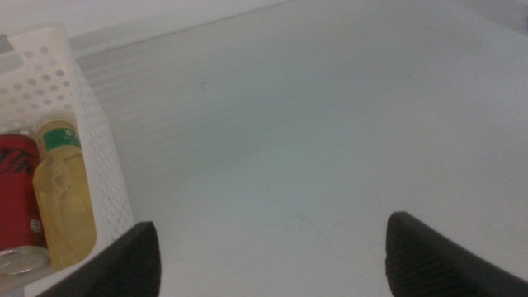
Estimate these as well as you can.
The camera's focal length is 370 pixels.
jaw tip to the red cola can distance = 31.7 centimetres
the dustbin left-right offset from the jaws = left 15.2 centimetres
remaining stroke from the fingertips to the dustbin = 20.4 centimetres
fingertips to the yellow tea bottle = 28.5 centimetres
